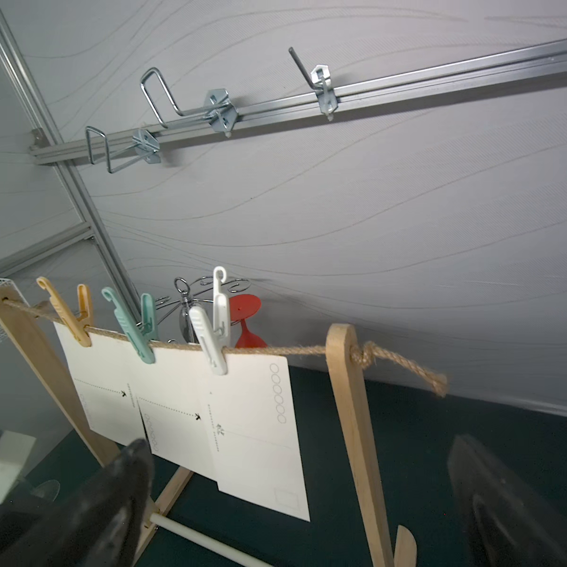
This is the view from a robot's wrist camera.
1. Relative to my gripper, is the jute twine on the left or the right?
Right.
2. Robot, how far forward along the gripper's axis is the jute twine from your fingertips?
9.4 centimetres.
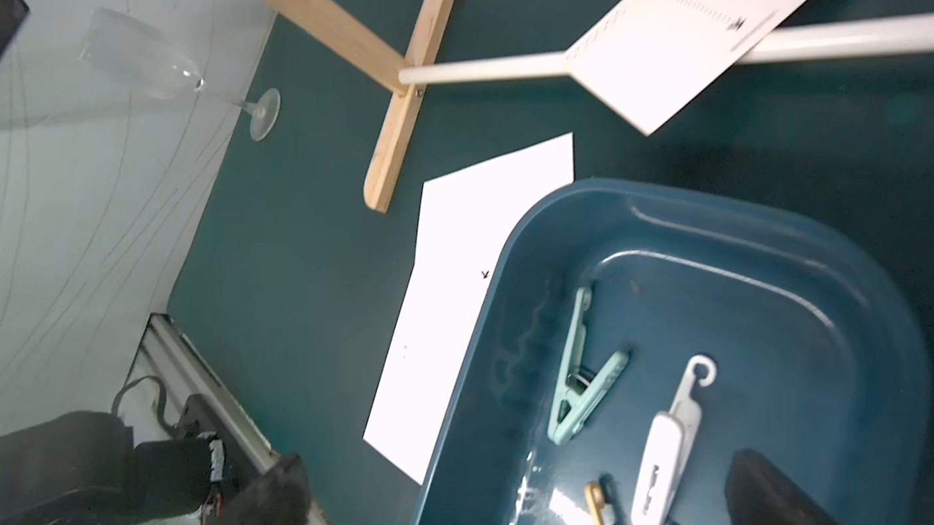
3. Relative to my gripper, is the teal clothespin on the left or the right?
Right.
4. Robot, how far forward along the gripper's axis is the teal clothespin from your fingertips?
11.7 centimetres.
